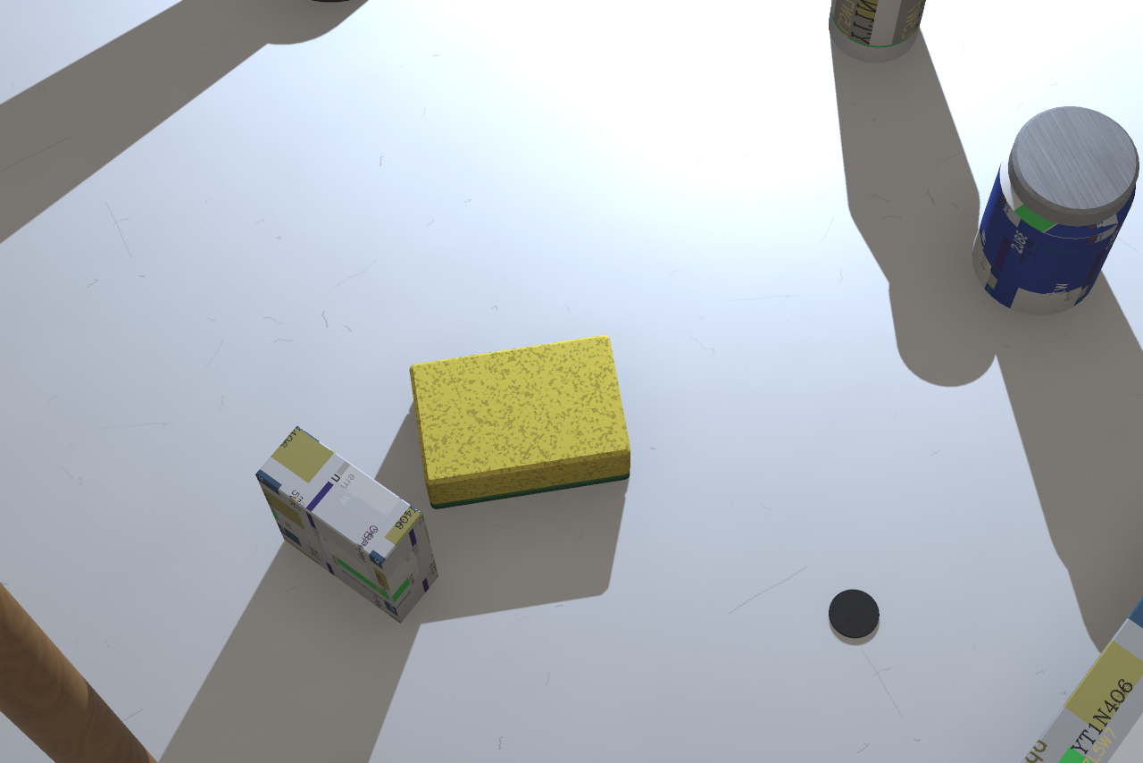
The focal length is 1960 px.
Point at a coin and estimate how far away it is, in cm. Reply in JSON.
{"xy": [854, 614], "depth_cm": 94.8}
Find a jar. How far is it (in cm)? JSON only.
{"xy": [1055, 210], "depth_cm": 92.1}
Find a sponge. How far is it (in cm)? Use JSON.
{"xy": [520, 422], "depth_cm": 95.8}
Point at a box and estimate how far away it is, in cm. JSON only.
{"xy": [349, 524], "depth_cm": 88.2}
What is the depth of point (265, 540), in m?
0.973
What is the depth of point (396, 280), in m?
1.032
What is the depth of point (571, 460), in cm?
95.0
